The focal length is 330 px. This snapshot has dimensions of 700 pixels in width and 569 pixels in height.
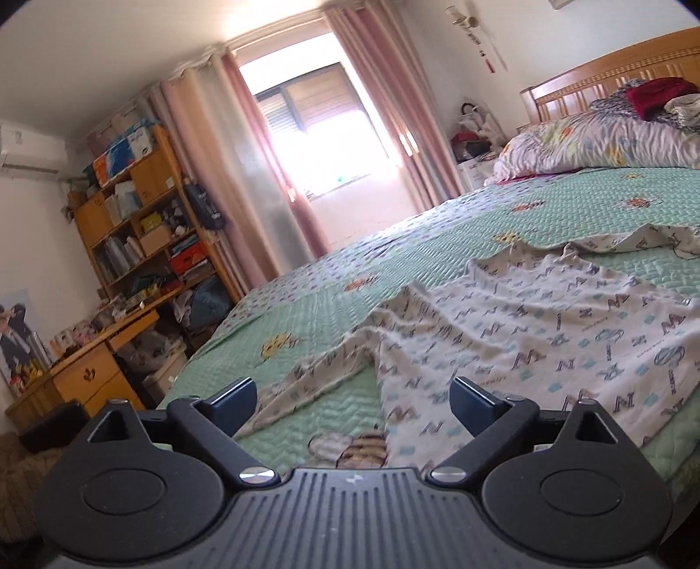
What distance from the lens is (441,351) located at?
39.2cm

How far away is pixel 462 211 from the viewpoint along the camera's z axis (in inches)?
52.30

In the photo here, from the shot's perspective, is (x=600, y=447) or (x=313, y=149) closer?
(x=600, y=447)

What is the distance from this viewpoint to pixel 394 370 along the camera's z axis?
386 mm

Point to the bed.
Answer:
(438,254)

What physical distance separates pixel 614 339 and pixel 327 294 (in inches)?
30.68

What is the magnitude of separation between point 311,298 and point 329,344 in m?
0.418

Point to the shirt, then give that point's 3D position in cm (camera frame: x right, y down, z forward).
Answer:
[547, 332], at (21.2, 3.2, 31.6)

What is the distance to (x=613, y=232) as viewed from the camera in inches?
17.94

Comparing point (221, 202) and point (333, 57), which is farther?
point (333, 57)

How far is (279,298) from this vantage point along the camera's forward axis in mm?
1237

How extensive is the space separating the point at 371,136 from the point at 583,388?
3072 mm

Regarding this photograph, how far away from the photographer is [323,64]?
281.2 cm

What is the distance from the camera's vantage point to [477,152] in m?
2.282

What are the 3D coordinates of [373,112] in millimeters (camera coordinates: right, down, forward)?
(171, -1673, 2521)

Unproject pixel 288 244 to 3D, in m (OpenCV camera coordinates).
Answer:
(-0.501, -0.444, 2.429)

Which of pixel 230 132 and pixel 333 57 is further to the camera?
pixel 333 57

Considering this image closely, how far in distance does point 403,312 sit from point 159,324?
211.2 cm

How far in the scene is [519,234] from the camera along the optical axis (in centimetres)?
67.1
